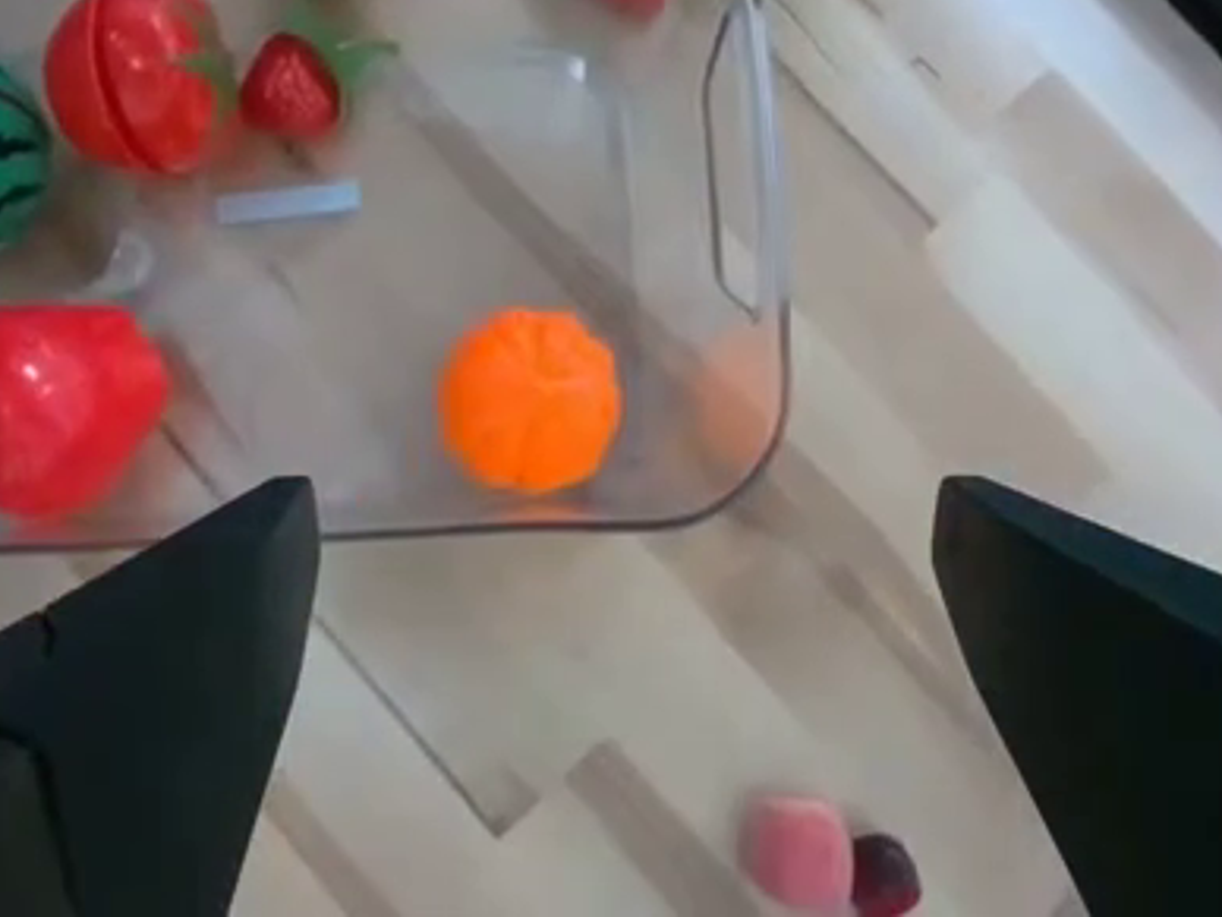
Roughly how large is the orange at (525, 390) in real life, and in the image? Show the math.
True size: about 5.1 cm
Opposite edges: (525, 310), (525, 493)
Apparent size = 493 - 310 = 183 px
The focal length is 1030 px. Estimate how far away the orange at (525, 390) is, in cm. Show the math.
Distance from the camera = focal length * true size / apparent size = 1030 * 5.1 / 183 = 28.7 cm
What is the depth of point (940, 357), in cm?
33.4
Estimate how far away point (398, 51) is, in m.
0.335
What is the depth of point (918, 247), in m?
0.340
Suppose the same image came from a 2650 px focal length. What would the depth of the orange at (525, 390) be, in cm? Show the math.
Distance from the camera = focal length * true size / apparent size = 2650 * 5.1 / 183 = 73.9 cm
